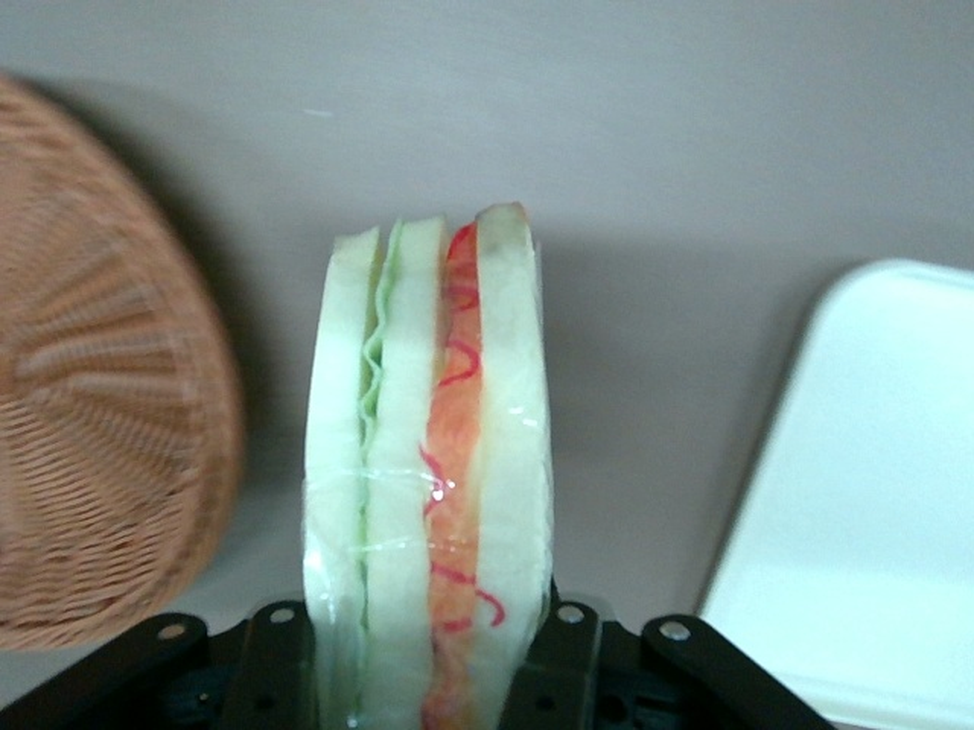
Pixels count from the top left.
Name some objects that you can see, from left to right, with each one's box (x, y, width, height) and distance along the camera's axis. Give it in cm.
1. brown wicker basket: [0, 76, 242, 573]; 30.5 cm
2. white plastic tray: [703, 262, 271, 468]; 32.6 cm

